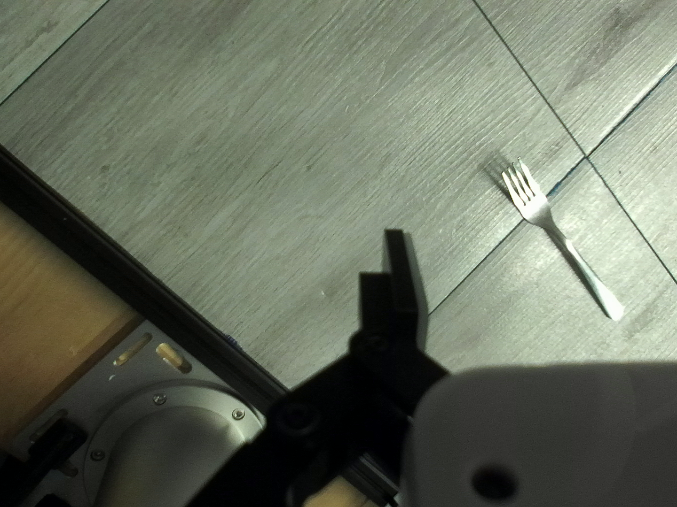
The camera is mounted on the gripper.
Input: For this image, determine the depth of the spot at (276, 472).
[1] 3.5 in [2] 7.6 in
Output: 1
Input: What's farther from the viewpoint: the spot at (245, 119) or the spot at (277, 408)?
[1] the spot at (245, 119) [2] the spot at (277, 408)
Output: 1
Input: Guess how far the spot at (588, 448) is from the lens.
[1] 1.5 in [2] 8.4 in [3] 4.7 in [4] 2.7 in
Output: 4
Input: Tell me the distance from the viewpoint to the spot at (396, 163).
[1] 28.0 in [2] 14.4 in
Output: 2
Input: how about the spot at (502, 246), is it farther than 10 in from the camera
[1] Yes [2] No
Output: 1
